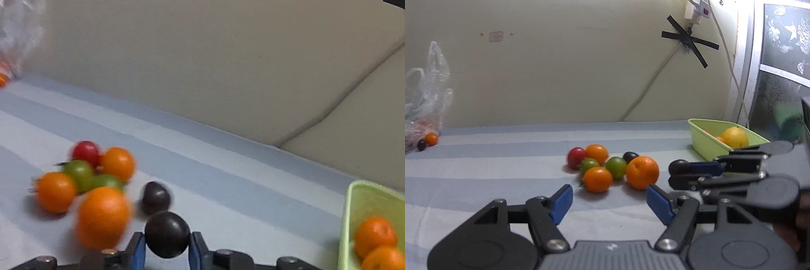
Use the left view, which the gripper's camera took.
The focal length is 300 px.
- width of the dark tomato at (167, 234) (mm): 22
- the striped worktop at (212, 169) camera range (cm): 31
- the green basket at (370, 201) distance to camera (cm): 21
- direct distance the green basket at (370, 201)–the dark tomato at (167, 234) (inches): 7
